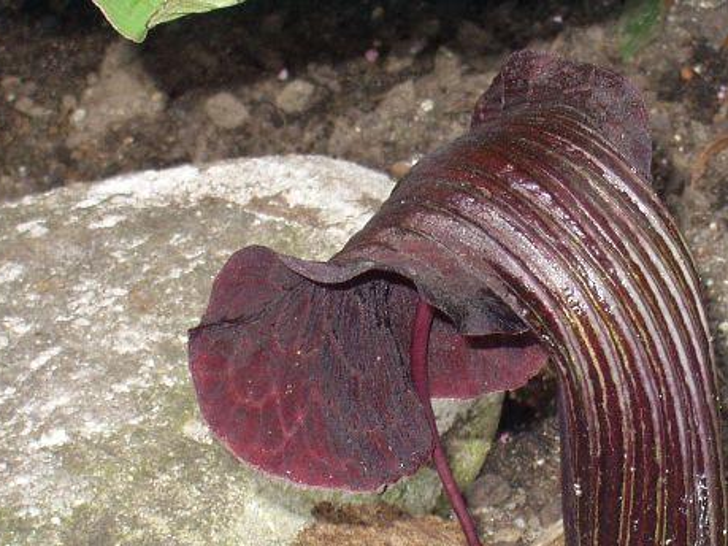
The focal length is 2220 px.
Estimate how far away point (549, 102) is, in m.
0.390
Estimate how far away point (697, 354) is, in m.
0.380
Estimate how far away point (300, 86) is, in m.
0.697
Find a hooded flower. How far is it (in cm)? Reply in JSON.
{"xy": [503, 315], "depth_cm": 37.6}
